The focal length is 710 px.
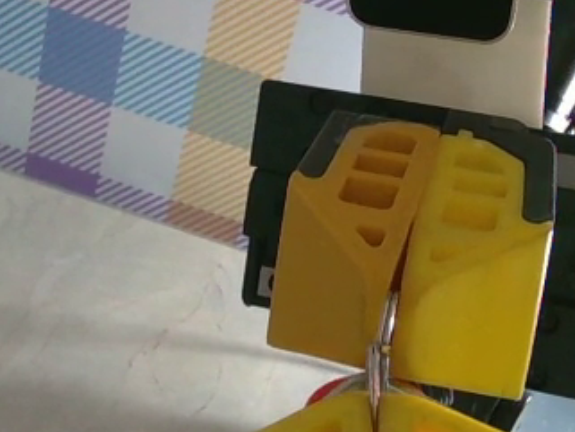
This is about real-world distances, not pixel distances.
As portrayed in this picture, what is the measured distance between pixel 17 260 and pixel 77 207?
11.2 centimetres

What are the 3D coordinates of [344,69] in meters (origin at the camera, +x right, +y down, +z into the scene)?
(0.061, -0.156, 0.736)

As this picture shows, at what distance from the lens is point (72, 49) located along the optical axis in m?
0.791

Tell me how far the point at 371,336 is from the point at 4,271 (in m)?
0.580

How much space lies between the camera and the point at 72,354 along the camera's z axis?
0.562 metres

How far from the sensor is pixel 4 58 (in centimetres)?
81.3

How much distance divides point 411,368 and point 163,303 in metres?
0.550

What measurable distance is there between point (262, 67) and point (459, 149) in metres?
0.626

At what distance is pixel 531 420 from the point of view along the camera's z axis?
0.619 m

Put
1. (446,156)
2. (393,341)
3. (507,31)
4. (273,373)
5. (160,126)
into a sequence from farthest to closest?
(160,126), (273,373), (507,31), (446,156), (393,341)

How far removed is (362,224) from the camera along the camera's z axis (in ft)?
0.397

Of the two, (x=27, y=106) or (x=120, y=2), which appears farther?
(x=27, y=106)

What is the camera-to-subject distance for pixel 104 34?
77.7 centimetres

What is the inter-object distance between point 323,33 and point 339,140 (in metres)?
0.601

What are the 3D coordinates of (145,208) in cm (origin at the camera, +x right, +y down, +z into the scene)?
(-16.4, -1.0, 85.3)

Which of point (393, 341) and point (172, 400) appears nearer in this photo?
point (393, 341)

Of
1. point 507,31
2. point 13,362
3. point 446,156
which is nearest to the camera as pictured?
point 446,156

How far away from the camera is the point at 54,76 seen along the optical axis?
2.654ft

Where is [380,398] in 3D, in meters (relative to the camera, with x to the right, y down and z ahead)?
(0.012, 0.023, 0.088)

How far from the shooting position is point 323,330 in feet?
0.391

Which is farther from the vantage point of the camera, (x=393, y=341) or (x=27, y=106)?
(x=27, y=106)

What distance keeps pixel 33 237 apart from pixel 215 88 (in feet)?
0.789

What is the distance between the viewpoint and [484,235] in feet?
0.390
